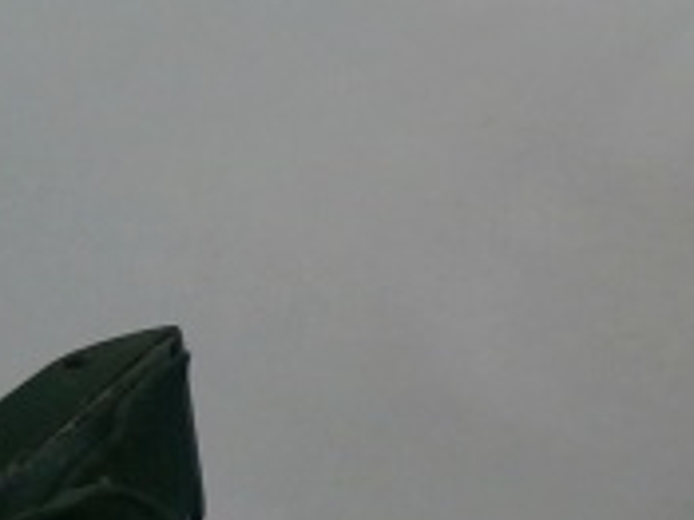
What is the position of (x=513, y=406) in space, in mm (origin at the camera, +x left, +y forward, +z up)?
(-34, 174, -30)

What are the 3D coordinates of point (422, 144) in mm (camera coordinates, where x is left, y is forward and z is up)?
(-20, 225, 29)

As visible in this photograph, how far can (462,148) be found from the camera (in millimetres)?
220

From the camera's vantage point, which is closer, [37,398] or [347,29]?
[37,398]

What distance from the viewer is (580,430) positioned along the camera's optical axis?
16.7 centimetres

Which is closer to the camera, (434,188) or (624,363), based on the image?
(624,363)

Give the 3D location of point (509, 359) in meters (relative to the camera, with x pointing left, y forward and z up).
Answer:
(-0.035, 0.181, -0.021)

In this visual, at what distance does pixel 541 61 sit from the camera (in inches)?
9.12

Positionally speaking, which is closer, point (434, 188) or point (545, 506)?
point (545, 506)

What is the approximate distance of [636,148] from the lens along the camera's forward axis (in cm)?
20.5

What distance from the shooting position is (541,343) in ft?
0.594

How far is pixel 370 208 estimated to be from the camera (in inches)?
8.53

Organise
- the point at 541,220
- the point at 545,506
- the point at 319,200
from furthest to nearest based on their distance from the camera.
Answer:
the point at 319,200 > the point at 541,220 > the point at 545,506

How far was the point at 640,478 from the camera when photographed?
6.19 inches

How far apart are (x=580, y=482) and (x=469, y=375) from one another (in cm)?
3.4

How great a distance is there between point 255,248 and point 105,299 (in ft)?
0.123

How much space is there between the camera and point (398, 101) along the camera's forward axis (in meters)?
0.237

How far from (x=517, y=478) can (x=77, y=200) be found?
0.465 ft

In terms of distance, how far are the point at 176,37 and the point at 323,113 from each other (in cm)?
6.2

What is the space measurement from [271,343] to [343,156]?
5.6cm

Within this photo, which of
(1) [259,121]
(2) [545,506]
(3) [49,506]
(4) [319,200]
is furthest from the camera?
(1) [259,121]

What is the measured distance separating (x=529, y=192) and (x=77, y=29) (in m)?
0.160

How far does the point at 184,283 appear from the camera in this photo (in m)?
0.218
